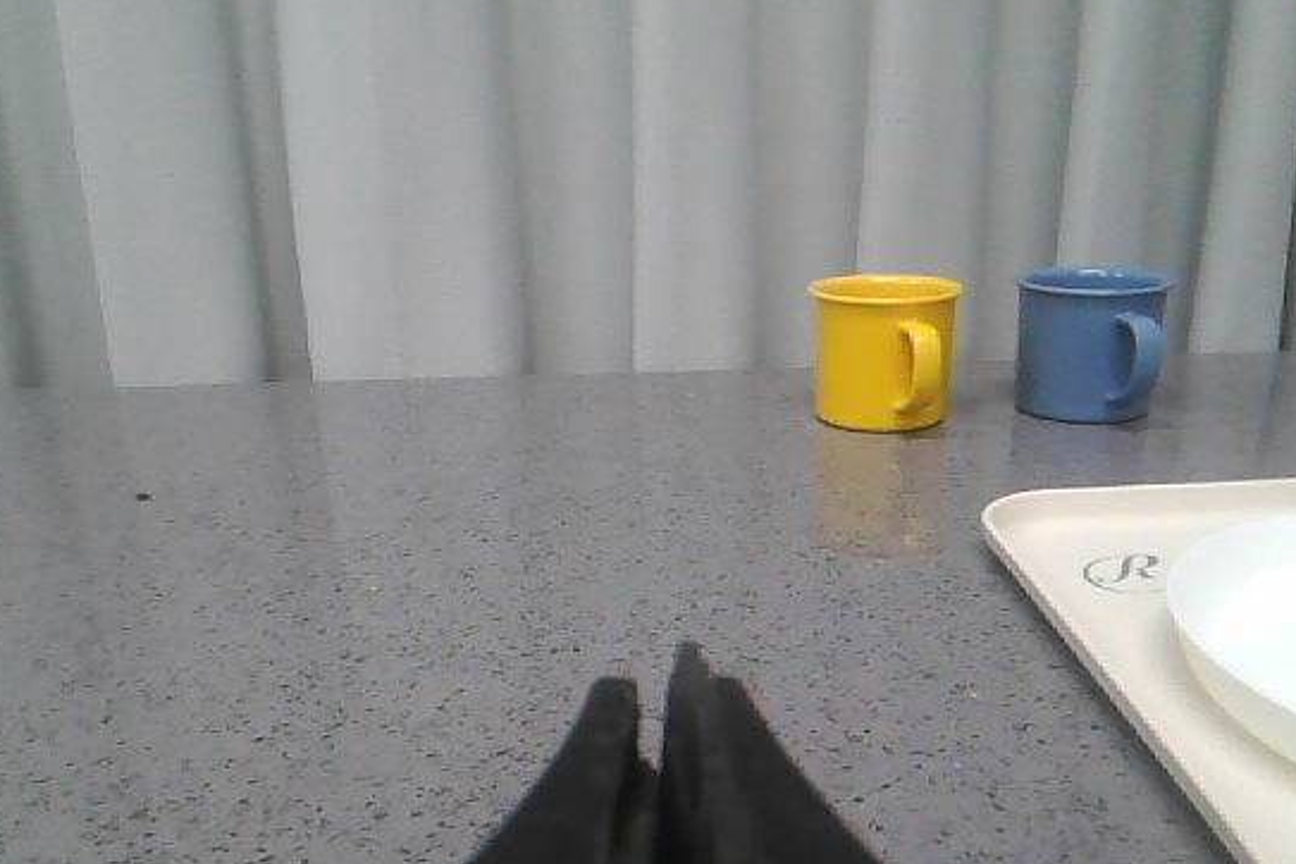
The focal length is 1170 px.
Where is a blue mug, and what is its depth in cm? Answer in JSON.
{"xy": [1091, 321], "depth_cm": 56.0}
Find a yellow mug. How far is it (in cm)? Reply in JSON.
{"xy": [886, 325], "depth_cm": 55.1}
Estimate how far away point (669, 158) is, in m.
0.683
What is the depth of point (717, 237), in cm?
69.9
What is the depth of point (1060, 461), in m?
0.524
